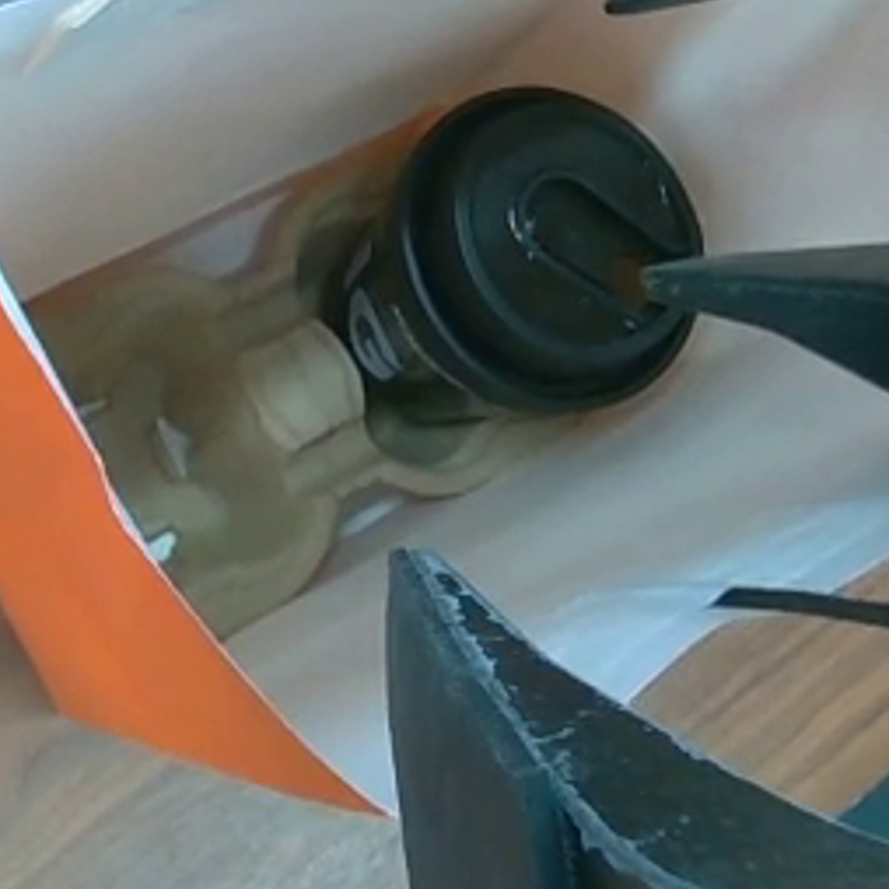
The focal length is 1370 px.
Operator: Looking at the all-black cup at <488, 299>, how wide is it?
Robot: 0.083 m or so.
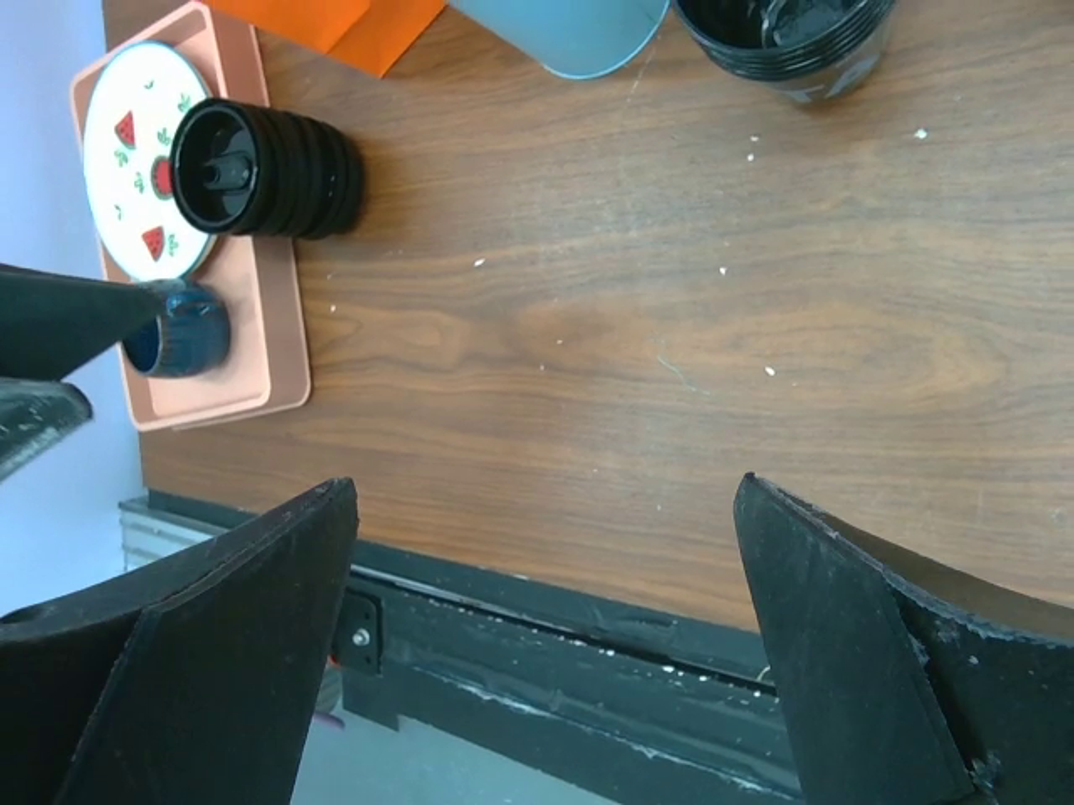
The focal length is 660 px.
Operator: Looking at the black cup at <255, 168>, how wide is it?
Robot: 0.086 m or so.
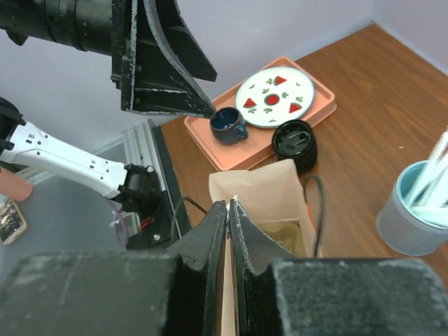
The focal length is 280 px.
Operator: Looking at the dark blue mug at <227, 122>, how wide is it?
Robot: 0.081 m or so.
